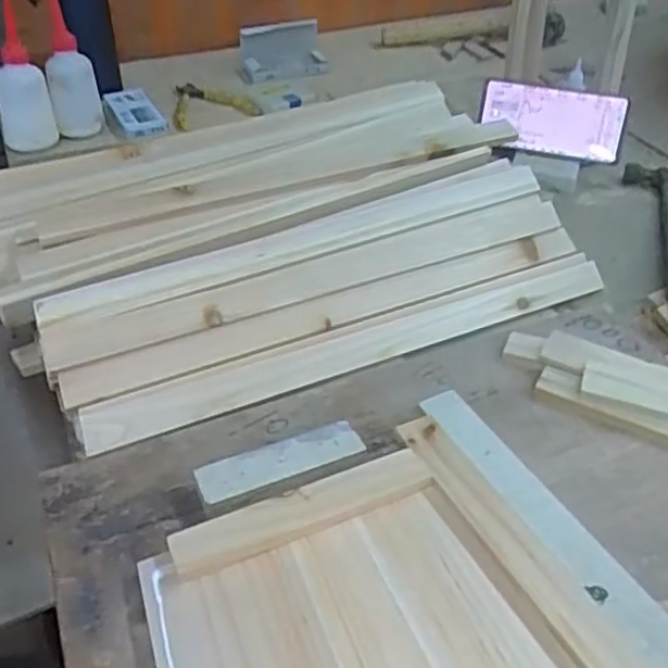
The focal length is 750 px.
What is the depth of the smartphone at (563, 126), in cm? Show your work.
Edge pixels: (479, 112), (623, 132)
True size across the view ≈ 16.3 cm
Size in the image = sqrt((623 - 479)^2 + (132 - 112)^2) = 145 px
Depth = focal length * true size / size in the image = 750 * 16.3 / 145 = 84.3 cm
